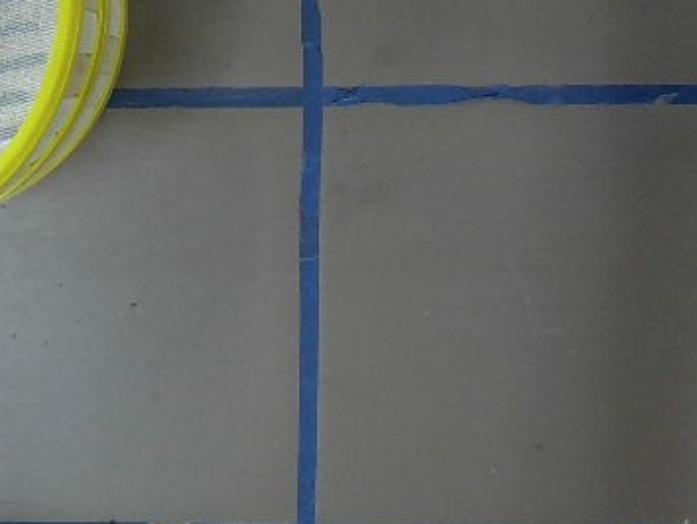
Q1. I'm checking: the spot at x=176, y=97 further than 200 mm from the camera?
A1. Yes.

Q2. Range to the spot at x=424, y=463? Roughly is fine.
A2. ~509 mm.

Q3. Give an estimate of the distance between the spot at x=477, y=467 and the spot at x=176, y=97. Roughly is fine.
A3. ~257 mm.

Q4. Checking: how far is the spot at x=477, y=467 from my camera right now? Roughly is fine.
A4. ~512 mm.

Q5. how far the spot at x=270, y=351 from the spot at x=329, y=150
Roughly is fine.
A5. ~112 mm.

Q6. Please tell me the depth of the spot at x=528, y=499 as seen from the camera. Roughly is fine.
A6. ~518 mm.

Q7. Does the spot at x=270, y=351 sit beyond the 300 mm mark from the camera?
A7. Yes.

